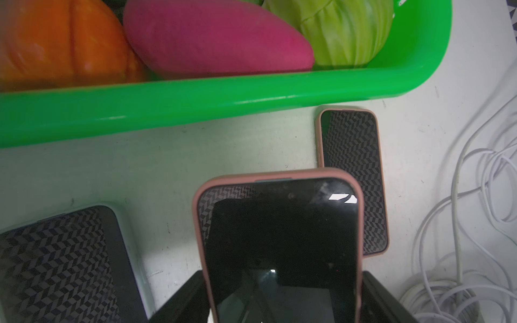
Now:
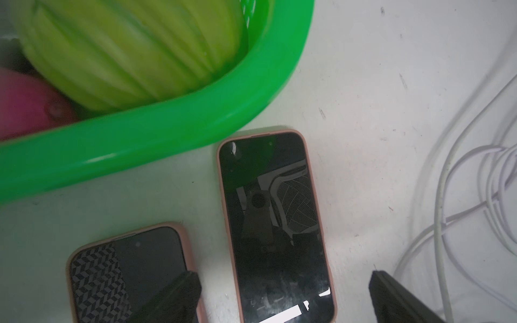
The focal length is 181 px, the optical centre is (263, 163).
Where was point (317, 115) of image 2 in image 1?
[380, 104]
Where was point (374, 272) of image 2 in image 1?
on the gripper
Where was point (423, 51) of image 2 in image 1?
[450, 72]
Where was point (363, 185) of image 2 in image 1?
[406, 161]
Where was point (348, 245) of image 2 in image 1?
[393, 202]
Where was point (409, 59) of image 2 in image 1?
[441, 76]
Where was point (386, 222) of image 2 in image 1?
[418, 190]
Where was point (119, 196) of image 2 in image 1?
[245, 137]
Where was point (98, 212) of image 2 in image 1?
[229, 146]
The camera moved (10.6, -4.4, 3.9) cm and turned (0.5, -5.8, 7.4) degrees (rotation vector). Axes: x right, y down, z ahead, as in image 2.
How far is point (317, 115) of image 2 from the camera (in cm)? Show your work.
Same point in image 1: (380, 104)
Lens distortion: small
With the camera's turn undone = (380, 104) rotated by (-0.5, 5.8, -7.4) degrees = (398, 85)
Parallax in x = 398 − 317 = 81 px
Pixels from centre = 398 − 263 = 135 px
Depth = (focal length × move right − pixels from centre × move ahead) ÷ parallax = (181 × 10.6 − 135 × 3.9) ÷ 81 = (1918.6 − 526.5) ÷ 81 = 1392.1 ÷ 81 = 17.2 cm
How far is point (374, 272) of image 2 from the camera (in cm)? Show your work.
Same point in image 1: it moves with the camera, so can't triangulate
Estimated depth ≈ 8.3 cm
